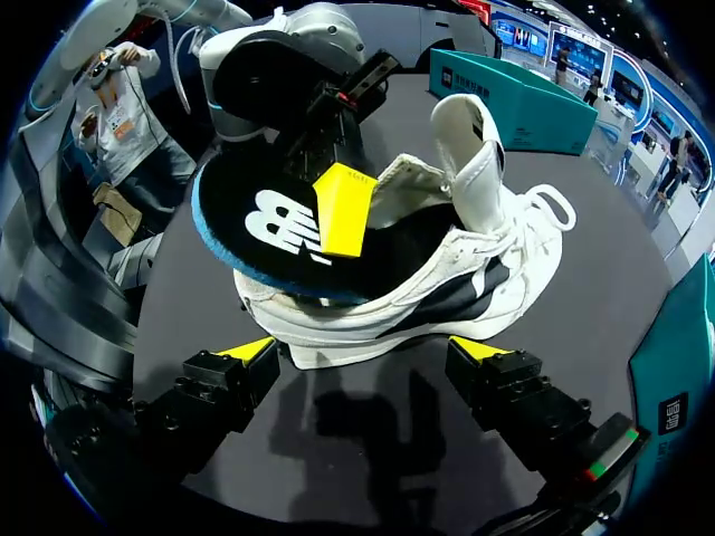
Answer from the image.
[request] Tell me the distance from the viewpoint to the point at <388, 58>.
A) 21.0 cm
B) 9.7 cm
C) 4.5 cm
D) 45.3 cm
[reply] B
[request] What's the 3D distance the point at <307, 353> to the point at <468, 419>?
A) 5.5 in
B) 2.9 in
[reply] A
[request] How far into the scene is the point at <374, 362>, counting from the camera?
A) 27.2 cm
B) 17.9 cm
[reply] B
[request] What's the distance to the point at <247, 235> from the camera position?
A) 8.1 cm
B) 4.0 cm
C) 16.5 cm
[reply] A
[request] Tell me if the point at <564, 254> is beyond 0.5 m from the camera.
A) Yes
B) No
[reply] B
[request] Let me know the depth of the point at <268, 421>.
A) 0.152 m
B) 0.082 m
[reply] A
